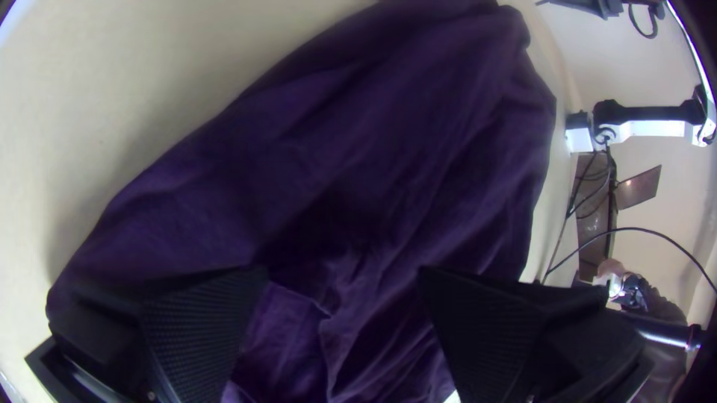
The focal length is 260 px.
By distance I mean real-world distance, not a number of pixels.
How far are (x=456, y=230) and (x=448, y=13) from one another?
204 millimetres

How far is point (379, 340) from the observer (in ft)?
0.570

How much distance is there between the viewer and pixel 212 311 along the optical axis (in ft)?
0.220

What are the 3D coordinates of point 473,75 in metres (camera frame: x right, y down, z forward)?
(0.118, -0.117, 0.186)

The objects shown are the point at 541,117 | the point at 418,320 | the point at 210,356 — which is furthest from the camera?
the point at 541,117

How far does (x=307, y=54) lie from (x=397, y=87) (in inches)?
2.56

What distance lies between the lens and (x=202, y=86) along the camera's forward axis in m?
0.129

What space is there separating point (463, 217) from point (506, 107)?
5.39 inches

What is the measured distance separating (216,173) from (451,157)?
165 millimetres

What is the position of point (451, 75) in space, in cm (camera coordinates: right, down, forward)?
(9.2, -10.8, 17.9)

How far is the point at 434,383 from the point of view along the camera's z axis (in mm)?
199

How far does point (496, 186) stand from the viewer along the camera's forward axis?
0.683ft

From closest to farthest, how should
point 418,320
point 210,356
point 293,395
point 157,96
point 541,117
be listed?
point 210,356 < point 157,96 < point 293,395 < point 418,320 < point 541,117

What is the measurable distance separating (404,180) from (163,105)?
0.163 meters

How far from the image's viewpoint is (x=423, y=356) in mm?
194

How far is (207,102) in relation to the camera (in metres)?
0.132

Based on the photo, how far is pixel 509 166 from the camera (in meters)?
0.216

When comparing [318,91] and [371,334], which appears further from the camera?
[371,334]

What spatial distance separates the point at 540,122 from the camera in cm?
24.0

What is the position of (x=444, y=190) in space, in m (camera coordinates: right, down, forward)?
(0.079, -0.012, 0.185)

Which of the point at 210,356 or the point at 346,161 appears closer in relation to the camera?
the point at 210,356

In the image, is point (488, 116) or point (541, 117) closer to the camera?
point (488, 116)

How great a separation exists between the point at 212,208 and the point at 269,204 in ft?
0.098
